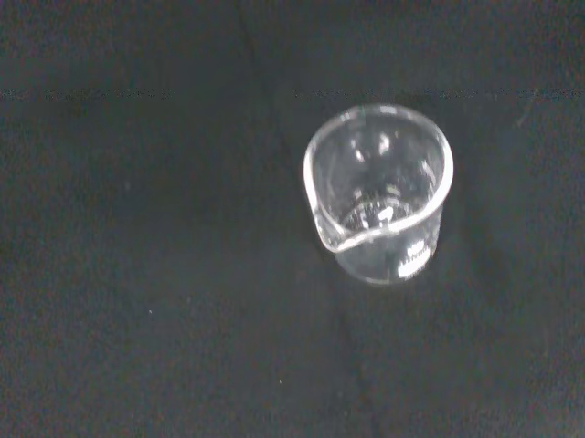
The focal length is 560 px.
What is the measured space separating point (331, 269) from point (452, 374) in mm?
73

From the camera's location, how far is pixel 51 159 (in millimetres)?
331

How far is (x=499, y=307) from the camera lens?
0.254 meters

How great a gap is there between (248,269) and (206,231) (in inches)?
1.29

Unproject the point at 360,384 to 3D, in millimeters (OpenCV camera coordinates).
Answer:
(29, 74, 251)

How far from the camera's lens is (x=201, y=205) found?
0.988 ft

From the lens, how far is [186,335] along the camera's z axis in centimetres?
27.4

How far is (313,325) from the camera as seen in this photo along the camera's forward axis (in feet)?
0.871

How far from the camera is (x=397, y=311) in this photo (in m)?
0.261

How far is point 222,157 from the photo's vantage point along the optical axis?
311 millimetres

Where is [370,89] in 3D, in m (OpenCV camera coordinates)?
(0.042, -0.072, 0.311)

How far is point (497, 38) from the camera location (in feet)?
1.014

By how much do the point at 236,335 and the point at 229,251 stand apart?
0.044 m

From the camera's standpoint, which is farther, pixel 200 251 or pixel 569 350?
pixel 200 251

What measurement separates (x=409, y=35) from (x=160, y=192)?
167 millimetres

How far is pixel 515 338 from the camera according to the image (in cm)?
24.8

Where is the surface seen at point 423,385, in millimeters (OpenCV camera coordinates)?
(56, 73, 247)

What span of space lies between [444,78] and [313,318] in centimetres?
14.9

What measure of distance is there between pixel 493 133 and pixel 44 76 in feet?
0.897

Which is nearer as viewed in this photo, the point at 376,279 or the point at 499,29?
the point at 376,279

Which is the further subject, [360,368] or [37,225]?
[37,225]

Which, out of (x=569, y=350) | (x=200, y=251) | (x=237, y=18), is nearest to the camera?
(x=569, y=350)

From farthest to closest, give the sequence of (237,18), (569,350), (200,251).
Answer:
(237,18)
(200,251)
(569,350)
